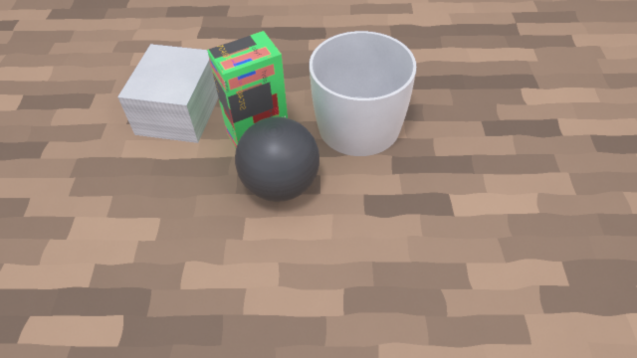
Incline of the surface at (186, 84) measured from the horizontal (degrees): 0
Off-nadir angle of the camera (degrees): 38
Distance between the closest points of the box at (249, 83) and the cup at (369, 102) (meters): 0.02
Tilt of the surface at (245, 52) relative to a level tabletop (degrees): 0
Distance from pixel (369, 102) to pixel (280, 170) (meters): 0.07
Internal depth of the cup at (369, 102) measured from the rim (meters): 0.06
